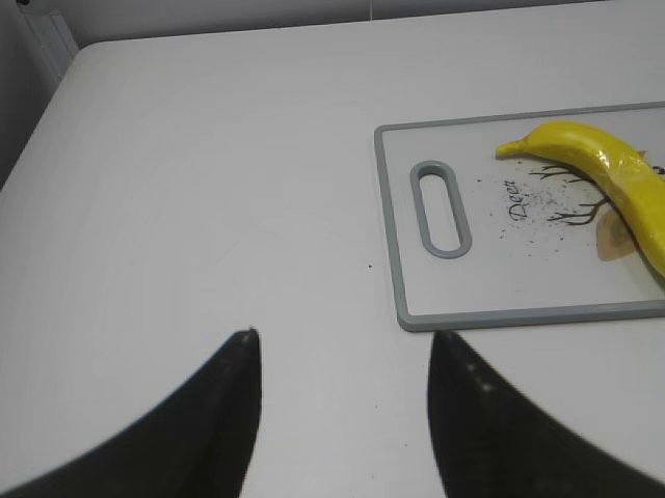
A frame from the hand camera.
**How much left-right adjustment before the fingers are lined up with the banana seen at (617,168) in centimeters?**
22.4 centimeters to the right

**Where does the handle seen at (437,168) sit, left or right, with respect to the gripper?**
right

**Would a 10 centimeters advance of the TCP along its approach vector fall short of the banana seen at (617,168)? Reply YES or NO.**
YES

